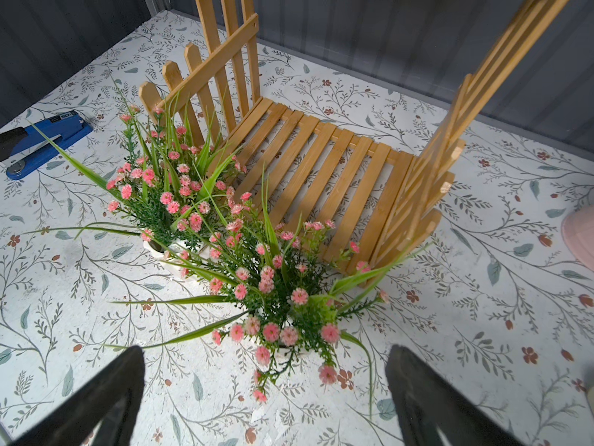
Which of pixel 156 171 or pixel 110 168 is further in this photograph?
pixel 110 168

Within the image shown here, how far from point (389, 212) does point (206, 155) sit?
259mm

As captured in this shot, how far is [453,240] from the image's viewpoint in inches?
14.64

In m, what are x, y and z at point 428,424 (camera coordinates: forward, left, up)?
(0.092, -0.044, -0.064)

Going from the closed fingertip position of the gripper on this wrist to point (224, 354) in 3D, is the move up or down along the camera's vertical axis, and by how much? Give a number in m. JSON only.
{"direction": "down", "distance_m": 0.097}

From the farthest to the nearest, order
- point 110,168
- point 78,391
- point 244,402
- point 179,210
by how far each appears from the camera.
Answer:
point 110,168
point 244,402
point 179,210
point 78,391

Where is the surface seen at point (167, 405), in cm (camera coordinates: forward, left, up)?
(26.8, 14.6, -19.1)

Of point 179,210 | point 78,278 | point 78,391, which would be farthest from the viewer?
point 78,278

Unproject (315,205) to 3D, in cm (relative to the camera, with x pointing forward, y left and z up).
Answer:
(38.3, -2.5, 2.5)

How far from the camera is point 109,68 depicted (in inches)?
20.10

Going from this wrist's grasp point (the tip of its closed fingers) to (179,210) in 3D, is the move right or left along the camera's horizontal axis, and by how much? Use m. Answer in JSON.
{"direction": "left", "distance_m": 0.094}

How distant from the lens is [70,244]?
338 millimetres

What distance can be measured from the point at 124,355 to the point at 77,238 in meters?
0.38

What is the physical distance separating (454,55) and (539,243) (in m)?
0.31

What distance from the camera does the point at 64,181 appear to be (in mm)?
383

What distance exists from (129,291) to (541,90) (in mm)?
694

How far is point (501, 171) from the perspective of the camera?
42.8 cm

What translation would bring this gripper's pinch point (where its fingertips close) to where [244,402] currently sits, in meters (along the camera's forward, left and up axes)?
(0.179, 0.050, -0.136)

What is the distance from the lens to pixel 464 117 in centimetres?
23.5

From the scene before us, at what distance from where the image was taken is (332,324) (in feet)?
0.50

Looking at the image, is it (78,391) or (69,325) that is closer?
(78,391)

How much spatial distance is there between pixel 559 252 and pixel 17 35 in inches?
38.67

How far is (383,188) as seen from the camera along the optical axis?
15.98 inches

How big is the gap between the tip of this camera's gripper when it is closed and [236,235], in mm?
108

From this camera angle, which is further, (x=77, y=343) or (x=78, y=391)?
(x=77, y=343)

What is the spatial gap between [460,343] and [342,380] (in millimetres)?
146

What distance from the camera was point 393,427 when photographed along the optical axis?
0.28 meters
